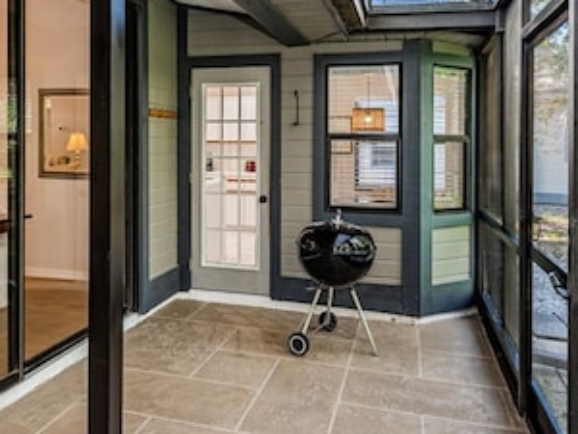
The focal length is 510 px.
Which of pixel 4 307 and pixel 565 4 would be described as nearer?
pixel 565 4

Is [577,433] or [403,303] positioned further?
[403,303]

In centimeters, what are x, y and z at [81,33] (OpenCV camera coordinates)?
(-157, -139, 372)

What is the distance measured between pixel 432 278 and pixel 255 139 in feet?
6.62

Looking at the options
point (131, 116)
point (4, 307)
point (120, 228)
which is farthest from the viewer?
point (131, 116)

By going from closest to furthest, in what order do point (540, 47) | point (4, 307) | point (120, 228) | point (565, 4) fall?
point (120, 228), point (565, 4), point (540, 47), point (4, 307)

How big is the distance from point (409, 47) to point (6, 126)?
10.4ft

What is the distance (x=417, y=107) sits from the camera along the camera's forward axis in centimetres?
437

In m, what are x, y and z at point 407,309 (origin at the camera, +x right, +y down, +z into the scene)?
(1.01, 0.78, 4.53)

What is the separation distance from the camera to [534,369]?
9.29ft

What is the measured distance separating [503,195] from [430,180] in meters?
0.74

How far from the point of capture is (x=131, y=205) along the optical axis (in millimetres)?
4267

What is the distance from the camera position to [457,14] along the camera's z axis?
3.92m

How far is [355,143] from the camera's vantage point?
4.59 m

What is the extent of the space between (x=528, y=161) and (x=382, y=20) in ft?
6.30

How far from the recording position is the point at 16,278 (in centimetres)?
293

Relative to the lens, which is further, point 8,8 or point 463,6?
point 463,6

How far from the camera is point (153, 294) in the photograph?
4.49 m

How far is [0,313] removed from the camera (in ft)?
11.4

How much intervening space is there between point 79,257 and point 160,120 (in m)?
1.40

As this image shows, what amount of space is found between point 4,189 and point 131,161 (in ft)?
4.28

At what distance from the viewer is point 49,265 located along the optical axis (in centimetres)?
444

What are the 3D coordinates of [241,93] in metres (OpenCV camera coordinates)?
(-0.45, -1.18, 4.75)
